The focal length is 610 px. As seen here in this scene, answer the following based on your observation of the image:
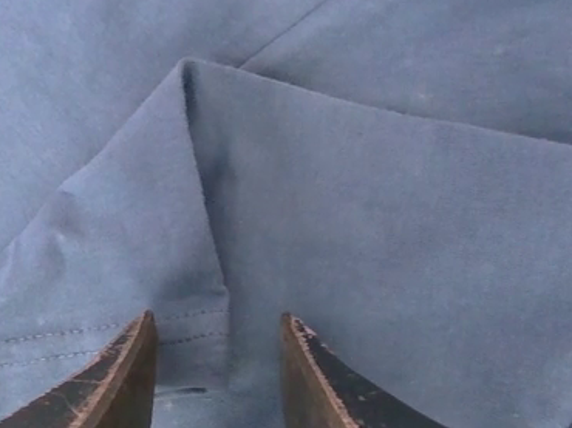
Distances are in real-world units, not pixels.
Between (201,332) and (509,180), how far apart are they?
8.3cm

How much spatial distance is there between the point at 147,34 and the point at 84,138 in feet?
0.112

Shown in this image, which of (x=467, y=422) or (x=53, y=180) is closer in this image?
(x=467, y=422)

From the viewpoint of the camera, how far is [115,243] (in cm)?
15.5

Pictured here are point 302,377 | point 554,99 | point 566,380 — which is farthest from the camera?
point 554,99

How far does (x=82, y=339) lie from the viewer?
15.6cm

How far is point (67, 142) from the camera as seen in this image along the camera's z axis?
0.170 metres

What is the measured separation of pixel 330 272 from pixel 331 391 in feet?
0.196

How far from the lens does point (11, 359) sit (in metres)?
0.157

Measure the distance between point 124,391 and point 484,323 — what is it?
3.44 inches

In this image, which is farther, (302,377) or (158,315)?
(158,315)

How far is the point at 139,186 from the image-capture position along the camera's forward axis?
0.156m

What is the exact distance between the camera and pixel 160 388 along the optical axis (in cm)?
15.4

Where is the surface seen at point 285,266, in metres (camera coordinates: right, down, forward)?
(0.000, 0.014, 0.156)

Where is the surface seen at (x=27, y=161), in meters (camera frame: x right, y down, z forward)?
(-0.075, -0.015, 0.170)

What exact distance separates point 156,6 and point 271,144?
0.052m

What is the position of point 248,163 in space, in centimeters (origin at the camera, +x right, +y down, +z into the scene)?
(-1.0, -1.3, 16.0)

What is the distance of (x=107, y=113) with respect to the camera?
0.557ft

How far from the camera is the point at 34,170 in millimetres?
170

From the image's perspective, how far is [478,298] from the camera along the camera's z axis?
0.479 ft

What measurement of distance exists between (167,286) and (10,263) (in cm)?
4.7

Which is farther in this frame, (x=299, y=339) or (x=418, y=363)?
(x=418, y=363)

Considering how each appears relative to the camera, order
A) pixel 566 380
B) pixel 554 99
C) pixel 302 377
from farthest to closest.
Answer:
pixel 554 99 > pixel 566 380 > pixel 302 377
